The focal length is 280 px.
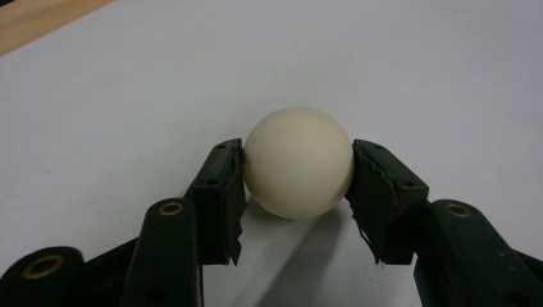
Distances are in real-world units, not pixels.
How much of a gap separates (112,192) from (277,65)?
106mm

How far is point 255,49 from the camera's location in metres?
0.166

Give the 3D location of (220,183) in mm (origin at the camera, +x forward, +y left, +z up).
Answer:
(70, 13, -8)

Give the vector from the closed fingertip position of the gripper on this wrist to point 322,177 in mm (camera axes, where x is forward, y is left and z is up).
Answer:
(-37, -4, 1)

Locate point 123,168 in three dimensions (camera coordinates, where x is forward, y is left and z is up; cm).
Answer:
(12.2, 6.5, -0.6)

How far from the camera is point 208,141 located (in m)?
0.130

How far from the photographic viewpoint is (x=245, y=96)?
0.478ft

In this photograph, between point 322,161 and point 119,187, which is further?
point 119,187

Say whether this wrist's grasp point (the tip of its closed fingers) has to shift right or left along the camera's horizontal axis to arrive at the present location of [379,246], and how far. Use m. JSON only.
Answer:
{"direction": "right", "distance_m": 0.019}

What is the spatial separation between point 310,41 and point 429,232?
5.46 inches

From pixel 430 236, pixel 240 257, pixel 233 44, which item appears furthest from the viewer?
pixel 233 44

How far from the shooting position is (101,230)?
10.7cm

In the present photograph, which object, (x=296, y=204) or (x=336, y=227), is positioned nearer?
(x=296, y=204)

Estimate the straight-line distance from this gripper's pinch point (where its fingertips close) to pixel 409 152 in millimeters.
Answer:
57

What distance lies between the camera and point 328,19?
0.600 ft

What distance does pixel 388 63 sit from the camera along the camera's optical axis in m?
0.162

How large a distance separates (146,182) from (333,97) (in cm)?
10.0

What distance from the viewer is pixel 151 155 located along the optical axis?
12.6cm

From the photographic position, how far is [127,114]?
138 mm

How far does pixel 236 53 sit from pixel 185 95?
1.65 inches

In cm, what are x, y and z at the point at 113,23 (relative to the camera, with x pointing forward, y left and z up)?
(17.6, 10.1, 8.3)

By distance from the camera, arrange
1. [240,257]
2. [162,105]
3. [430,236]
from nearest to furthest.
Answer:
1. [430,236]
2. [240,257]
3. [162,105]

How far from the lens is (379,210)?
0.074 metres

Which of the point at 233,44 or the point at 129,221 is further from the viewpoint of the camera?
the point at 233,44

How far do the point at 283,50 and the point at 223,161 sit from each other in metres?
0.109

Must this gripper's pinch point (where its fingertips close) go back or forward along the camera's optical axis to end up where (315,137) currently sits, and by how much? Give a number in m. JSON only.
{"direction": "back", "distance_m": 0.036}
